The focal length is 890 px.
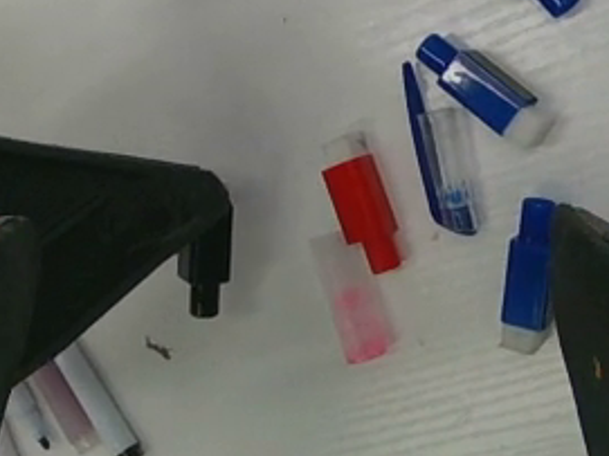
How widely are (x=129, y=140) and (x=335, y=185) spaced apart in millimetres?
89

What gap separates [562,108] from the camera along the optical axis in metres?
0.230

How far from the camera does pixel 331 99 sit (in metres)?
0.264

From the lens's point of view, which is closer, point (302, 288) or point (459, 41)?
point (459, 41)

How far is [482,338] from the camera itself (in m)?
0.254

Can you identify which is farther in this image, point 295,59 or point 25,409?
point 25,409

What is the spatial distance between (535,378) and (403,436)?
4.7 centimetres

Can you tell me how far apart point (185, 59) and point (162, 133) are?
0.027 m

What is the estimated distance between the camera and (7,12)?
0.328 metres

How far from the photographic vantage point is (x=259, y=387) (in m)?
0.298

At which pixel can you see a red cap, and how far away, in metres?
(358, 203), 0.253 metres

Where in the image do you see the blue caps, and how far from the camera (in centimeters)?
(526, 275), 23.2 centimeters

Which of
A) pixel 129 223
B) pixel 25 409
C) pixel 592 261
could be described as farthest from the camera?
pixel 25 409

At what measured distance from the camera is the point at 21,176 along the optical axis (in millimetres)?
223

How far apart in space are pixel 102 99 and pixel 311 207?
90mm

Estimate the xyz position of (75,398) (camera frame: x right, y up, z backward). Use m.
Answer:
(-0.085, -0.062, -0.339)

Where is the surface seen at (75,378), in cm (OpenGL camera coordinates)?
(-8.4, -5.5, -33.6)

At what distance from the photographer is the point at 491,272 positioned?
0.817 feet

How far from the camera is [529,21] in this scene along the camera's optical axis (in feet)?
0.754

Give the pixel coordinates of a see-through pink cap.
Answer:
(353, 315)
